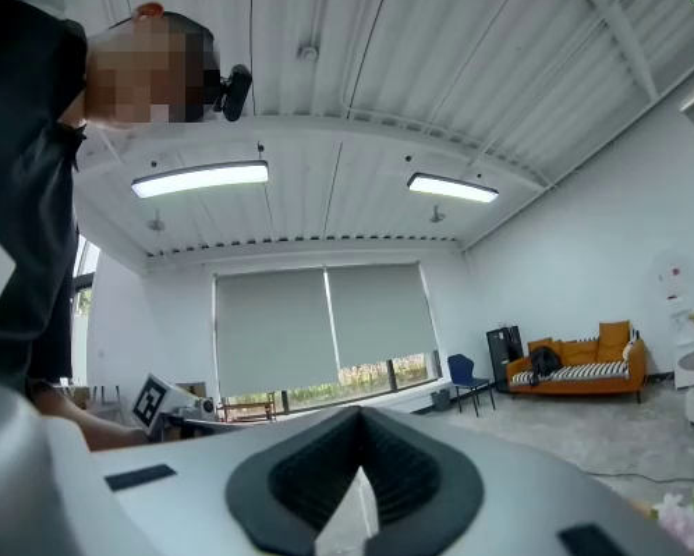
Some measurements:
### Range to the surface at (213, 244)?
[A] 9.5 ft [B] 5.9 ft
[A]

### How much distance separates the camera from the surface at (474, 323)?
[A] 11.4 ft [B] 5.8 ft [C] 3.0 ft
[A]

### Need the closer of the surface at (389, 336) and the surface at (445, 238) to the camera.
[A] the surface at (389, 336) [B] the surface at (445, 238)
[A]

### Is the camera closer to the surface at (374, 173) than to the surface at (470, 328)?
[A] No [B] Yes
[B]

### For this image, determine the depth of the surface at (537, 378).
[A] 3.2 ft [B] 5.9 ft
[B]

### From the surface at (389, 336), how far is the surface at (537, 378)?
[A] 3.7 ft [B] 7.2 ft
[B]

